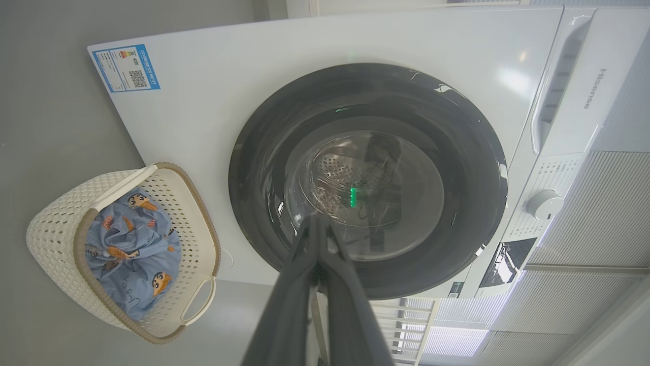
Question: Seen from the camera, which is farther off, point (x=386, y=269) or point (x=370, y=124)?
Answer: Point (x=386, y=269).

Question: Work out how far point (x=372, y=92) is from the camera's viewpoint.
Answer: About 0.361 meters.

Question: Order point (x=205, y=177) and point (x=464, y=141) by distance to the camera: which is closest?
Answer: Point (x=464, y=141).

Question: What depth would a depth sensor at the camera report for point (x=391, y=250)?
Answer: About 0.549 meters.

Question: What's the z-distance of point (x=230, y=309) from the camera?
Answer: About 0.912 meters.

